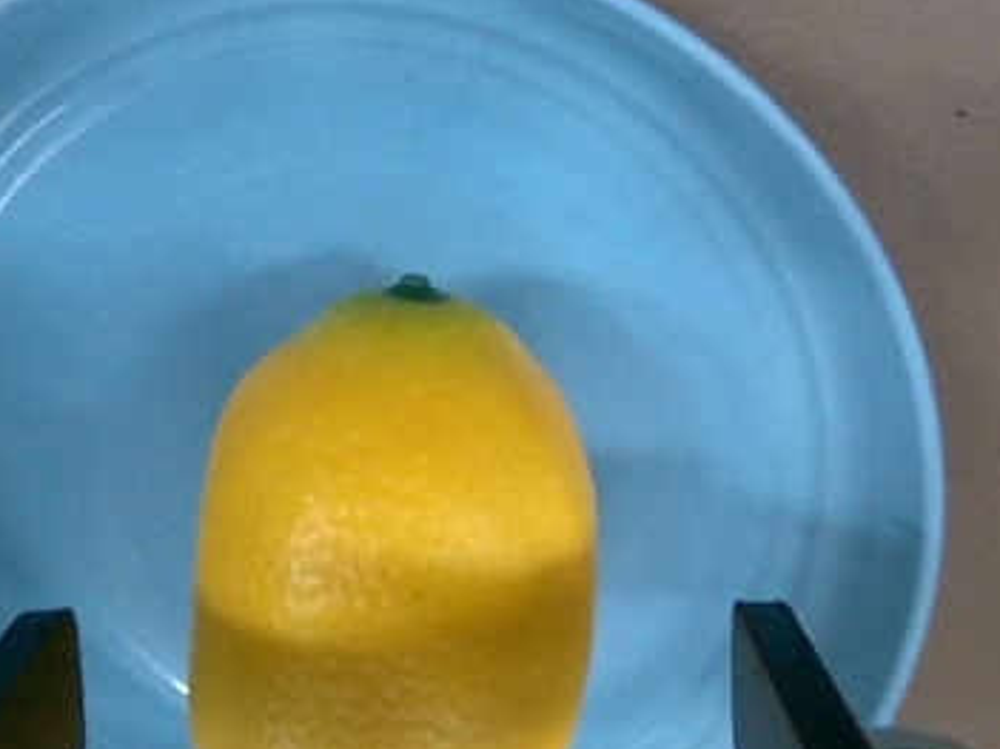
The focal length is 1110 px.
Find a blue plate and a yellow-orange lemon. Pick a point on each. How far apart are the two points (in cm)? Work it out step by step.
Blue plate: pixel (702, 249), depth: about 17.6 cm
Yellow-orange lemon: pixel (394, 576), depth: about 14.1 cm
Difference across the image: about 6.2 cm
Depth difference = 17.6 - 14.1 = 3.5 cm
Distance = sqrt(difference across the image^2 + depth difference^2) = sqrt(6.2^2 + 3.5^2) = 7.1 cm
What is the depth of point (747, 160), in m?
0.17
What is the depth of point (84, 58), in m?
0.17
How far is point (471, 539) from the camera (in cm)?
14.5
